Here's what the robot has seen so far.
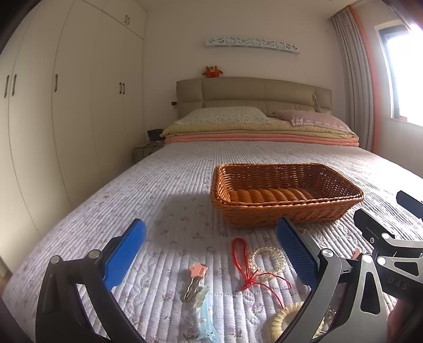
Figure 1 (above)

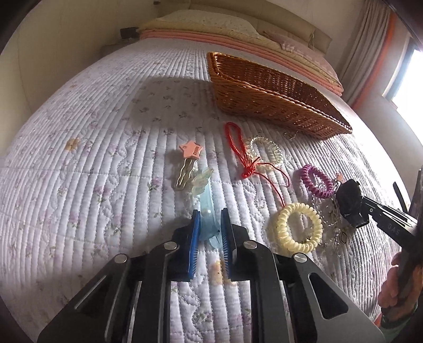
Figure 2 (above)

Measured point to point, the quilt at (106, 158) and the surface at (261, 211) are 6.4 inches apart.
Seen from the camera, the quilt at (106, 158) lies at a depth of 5.5 inches.
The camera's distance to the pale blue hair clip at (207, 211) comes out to 5.0 inches.
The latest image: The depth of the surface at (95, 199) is 4.5 inches.
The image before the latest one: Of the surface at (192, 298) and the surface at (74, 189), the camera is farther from the surface at (74, 189).
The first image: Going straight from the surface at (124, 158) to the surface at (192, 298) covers 64.7 inches.
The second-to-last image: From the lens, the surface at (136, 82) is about 61.9 inches away.
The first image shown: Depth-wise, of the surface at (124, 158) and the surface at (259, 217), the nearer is the surface at (259, 217).
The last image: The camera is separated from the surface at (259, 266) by 2.4 inches.
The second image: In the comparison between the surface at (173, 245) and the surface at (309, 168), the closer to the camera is the surface at (173, 245).
